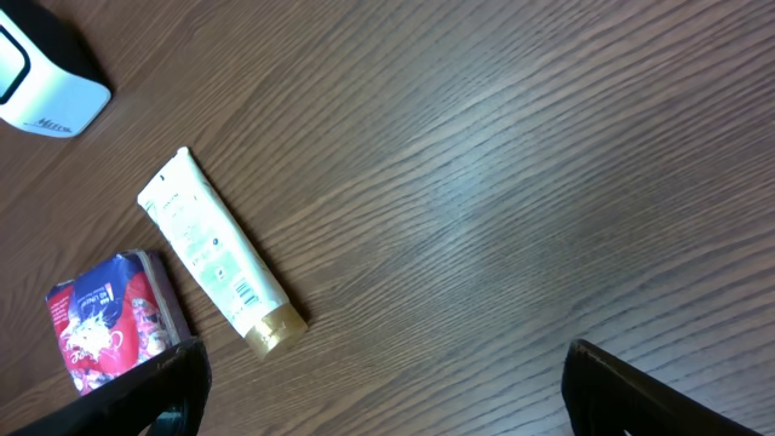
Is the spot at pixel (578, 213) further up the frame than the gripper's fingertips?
Yes.
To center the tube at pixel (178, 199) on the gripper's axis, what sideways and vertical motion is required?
195 mm left and 67 mm down.
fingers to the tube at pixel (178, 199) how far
Approx. 338 mm.
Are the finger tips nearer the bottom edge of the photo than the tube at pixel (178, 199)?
Yes.
